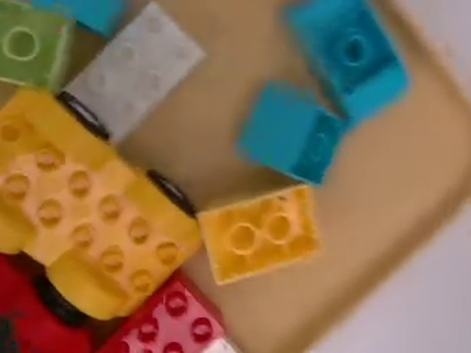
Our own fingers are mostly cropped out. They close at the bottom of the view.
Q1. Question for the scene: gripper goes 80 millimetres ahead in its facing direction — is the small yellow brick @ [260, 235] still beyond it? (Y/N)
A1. Y

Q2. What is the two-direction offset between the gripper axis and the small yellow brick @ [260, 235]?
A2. 1 millimetre to the left, 62 millimetres down

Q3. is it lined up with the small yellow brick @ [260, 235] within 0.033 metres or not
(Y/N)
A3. N

